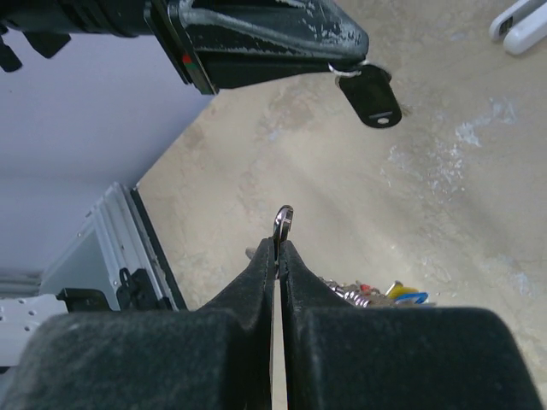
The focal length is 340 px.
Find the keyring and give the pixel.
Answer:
[283,220]

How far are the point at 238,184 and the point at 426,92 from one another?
27.5 centimetres

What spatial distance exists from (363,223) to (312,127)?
6.08 inches

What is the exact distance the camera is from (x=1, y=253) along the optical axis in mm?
614

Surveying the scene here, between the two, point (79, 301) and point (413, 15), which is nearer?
point (79, 301)

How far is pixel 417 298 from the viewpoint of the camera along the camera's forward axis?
1.080 feet

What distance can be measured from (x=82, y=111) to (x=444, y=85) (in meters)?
0.509

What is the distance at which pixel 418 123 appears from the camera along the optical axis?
1.263 feet

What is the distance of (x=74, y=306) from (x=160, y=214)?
0.210 metres

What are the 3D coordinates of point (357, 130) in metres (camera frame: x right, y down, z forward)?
(0.099, -0.100, 0.422)

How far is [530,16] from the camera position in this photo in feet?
1.072

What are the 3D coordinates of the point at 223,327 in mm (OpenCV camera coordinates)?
(-6, 12, 34)

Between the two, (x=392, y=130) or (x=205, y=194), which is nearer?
(x=392, y=130)

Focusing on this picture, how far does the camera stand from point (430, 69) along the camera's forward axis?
39.4cm

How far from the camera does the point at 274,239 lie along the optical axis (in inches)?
5.50

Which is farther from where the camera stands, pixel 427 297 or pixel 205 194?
pixel 205 194

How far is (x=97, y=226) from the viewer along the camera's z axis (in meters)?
0.639

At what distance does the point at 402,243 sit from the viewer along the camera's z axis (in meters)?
0.360
